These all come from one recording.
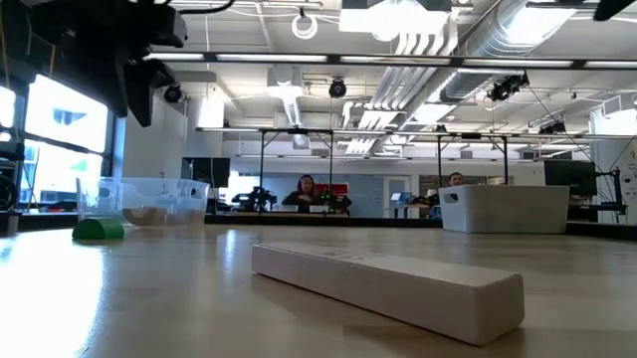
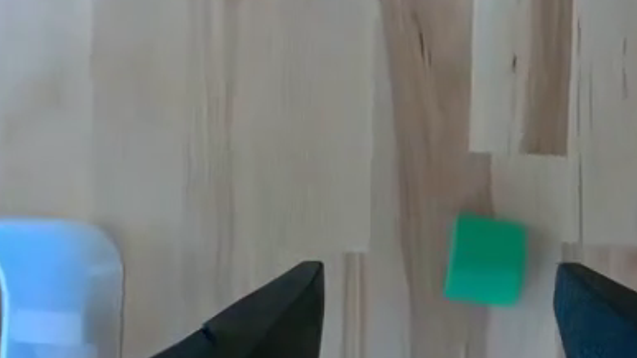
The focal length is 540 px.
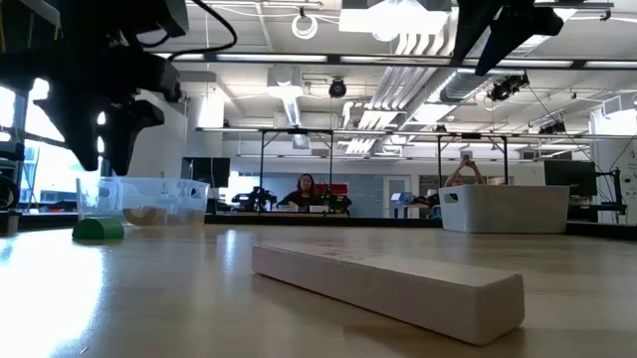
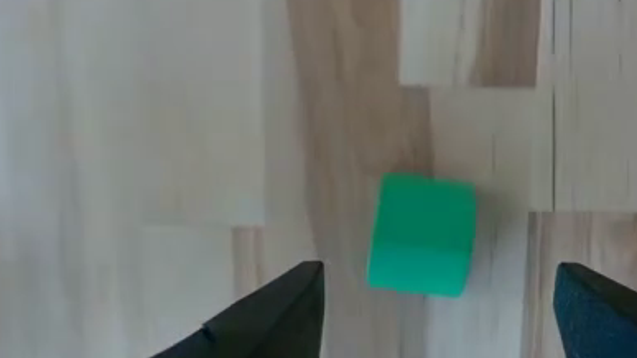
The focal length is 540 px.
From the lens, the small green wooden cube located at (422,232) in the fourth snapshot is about 0.165 meters away.
